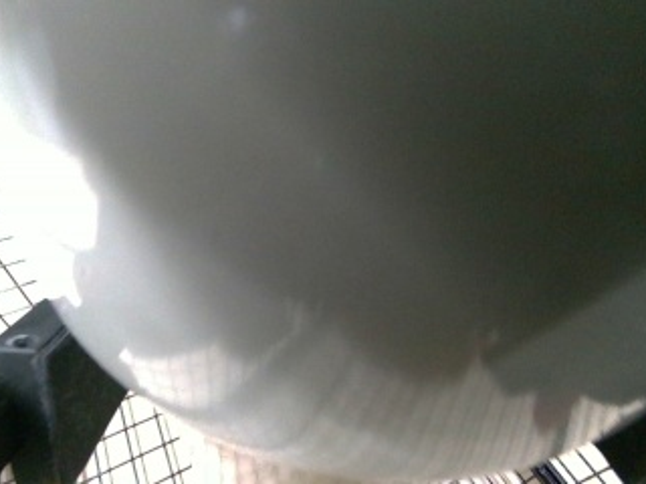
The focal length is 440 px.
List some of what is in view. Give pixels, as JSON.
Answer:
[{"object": "tumbler", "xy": [366, 202]}]

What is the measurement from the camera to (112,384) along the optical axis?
3.09 inches

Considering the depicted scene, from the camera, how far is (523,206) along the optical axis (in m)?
0.048

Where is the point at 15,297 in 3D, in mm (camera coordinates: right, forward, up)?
(-167, 224, -30)

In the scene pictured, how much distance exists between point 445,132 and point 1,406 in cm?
7.2

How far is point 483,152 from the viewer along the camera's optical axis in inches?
1.82

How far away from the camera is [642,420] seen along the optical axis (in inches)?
2.75

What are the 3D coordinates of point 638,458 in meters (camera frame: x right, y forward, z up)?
(0.049, 0.072, -0.034)

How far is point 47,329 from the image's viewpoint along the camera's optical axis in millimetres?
67

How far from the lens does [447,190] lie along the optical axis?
0.154 feet

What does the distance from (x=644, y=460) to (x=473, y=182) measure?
5.7cm

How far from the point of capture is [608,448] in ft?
0.248

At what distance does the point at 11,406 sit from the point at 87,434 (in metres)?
0.014

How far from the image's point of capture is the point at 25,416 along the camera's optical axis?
0.063m
